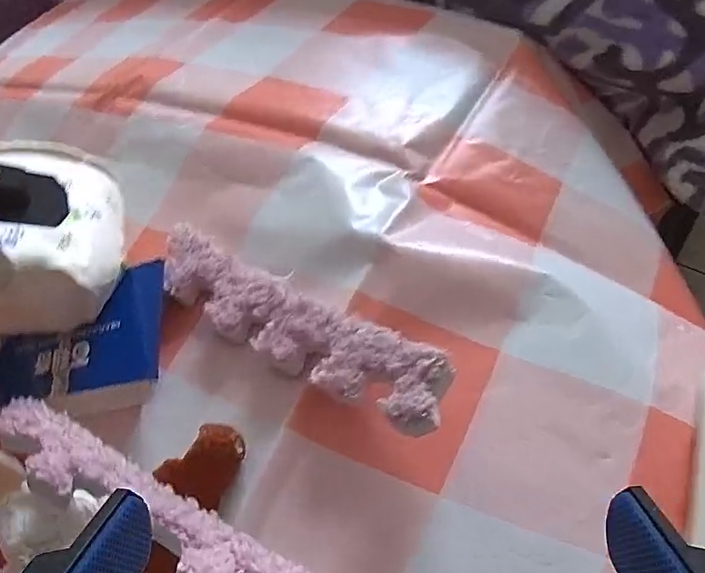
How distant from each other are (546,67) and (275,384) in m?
0.25

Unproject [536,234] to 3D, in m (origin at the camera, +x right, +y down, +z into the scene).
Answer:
(0.079, -0.023, 0.232)

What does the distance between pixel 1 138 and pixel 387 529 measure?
34.2 centimetres

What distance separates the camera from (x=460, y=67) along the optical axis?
293 mm

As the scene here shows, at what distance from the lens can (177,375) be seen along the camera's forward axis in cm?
20.2

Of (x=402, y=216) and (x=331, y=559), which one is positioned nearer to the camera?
(x=331, y=559)

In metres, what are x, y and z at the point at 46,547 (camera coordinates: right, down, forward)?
(-0.097, 0.078, 0.142)

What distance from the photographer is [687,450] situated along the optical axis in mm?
161

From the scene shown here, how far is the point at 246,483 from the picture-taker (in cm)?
17.5

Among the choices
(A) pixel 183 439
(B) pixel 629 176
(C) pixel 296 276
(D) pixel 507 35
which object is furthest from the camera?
(B) pixel 629 176

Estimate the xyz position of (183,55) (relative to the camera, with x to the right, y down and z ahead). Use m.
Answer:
(-0.106, -0.146, 0.319)

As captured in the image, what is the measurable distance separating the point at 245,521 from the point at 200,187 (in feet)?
0.50

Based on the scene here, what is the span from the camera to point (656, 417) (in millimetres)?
169

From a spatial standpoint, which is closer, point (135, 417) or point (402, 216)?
point (135, 417)

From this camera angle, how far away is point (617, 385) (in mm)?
178

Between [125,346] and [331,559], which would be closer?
[331,559]

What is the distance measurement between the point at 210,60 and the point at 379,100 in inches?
4.47

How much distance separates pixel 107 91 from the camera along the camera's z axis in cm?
30.3

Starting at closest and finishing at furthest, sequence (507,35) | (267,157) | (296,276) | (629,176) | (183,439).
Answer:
(183,439) < (296,276) < (267,157) < (507,35) < (629,176)

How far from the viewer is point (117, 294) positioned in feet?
0.68

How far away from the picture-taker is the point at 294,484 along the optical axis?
0.17 m

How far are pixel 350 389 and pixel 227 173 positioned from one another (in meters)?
0.13

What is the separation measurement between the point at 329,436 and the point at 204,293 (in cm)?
8.0
